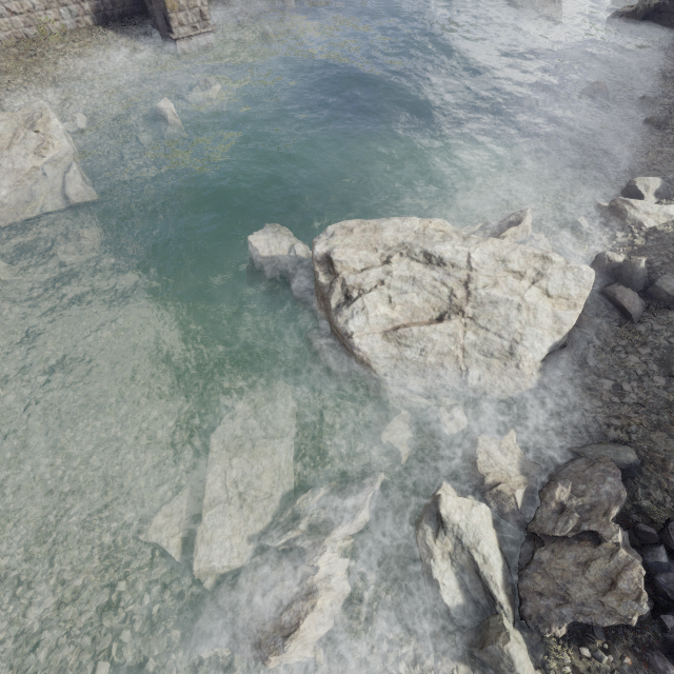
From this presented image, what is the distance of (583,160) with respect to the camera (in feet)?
44.8

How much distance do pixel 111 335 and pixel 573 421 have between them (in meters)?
12.8

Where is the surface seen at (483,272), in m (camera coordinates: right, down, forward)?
(3.45, -1.52, 7.92)

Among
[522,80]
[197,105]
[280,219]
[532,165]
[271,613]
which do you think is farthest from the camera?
[522,80]

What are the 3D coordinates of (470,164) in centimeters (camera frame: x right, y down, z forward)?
(594, -768, 1503)

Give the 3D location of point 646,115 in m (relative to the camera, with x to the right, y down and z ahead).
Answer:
(13.34, -9.56, 14.54)

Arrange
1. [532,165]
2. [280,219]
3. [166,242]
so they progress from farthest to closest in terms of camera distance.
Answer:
[532,165] → [280,219] → [166,242]

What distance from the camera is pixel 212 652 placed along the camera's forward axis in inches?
258

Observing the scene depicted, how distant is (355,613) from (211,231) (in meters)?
12.1

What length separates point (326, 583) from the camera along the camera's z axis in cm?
641

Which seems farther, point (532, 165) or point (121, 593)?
point (532, 165)

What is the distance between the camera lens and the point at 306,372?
9.91 metres

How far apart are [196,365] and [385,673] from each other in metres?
8.25

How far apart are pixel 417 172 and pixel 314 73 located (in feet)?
28.1

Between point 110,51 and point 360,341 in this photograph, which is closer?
point 360,341

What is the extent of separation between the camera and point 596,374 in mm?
8422

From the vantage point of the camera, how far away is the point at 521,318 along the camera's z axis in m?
8.13

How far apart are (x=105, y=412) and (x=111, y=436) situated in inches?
29.0

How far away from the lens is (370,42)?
63.5 feet

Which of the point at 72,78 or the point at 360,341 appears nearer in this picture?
the point at 360,341

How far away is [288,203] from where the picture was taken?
44.1ft

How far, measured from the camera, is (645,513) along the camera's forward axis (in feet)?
21.8

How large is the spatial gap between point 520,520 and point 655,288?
24.2ft
